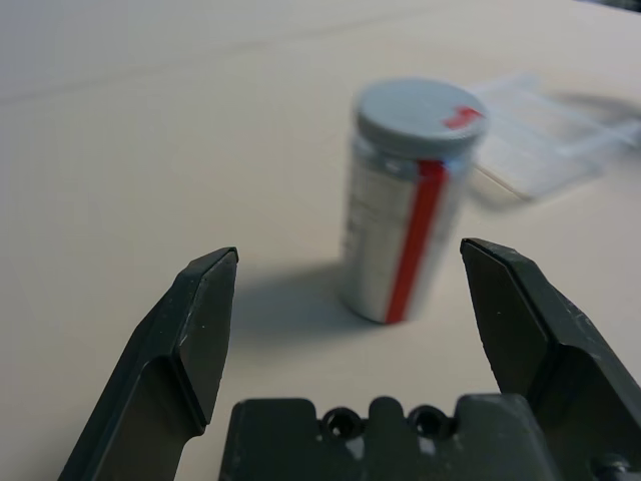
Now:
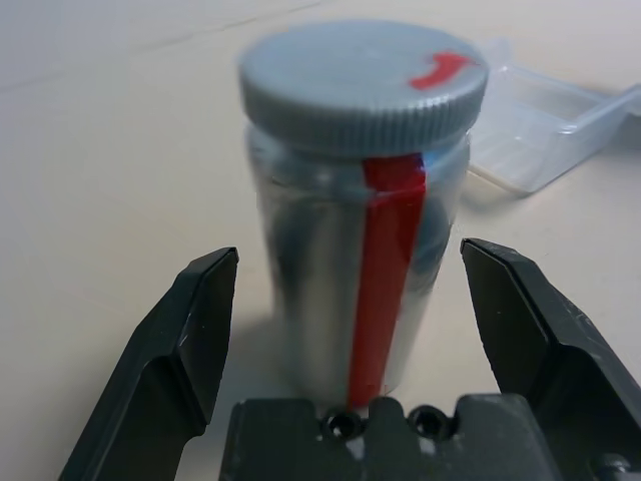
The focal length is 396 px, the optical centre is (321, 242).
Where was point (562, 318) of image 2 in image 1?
on the gripper
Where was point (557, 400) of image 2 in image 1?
on the gripper
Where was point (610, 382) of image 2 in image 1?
on the gripper
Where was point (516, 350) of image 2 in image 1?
on the gripper
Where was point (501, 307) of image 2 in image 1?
on the gripper
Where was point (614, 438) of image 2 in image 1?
on the gripper
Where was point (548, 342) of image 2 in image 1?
on the gripper
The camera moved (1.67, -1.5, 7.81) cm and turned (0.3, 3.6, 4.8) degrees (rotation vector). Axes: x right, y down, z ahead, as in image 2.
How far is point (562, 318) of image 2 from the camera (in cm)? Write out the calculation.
Same point in image 1: it moves with the camera, so can't triangulate
Depth ≈ 8.2 cm
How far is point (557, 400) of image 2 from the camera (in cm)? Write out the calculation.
Same point in image 1: it moves with the camera, so can't triangulate
Depth ≈ 8.1 cm
